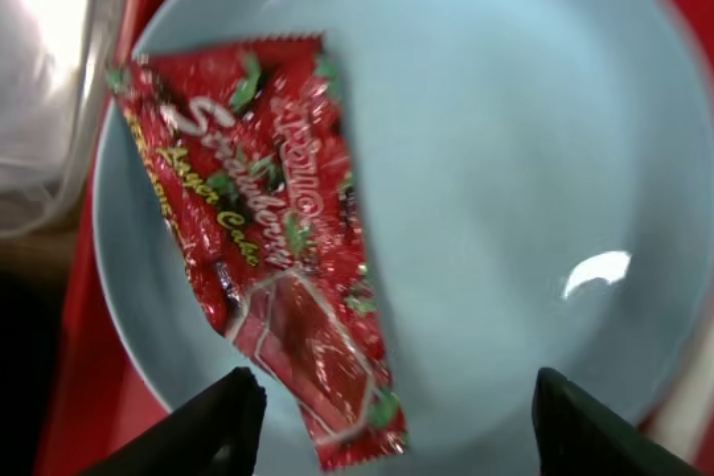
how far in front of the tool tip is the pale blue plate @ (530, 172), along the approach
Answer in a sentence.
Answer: The pale blue plate @ (530, 172) is 6.6 cm ahead.
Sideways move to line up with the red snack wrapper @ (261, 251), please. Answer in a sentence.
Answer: I'd say 3.9 cm to the left.
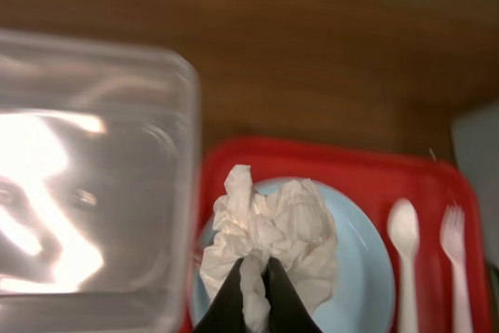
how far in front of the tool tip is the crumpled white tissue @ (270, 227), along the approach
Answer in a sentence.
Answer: The crumpled white tissue @ (270, 227) is 1.6 cm ahead.
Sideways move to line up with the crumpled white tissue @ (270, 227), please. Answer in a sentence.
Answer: I'd say 0.4 cm to the right.
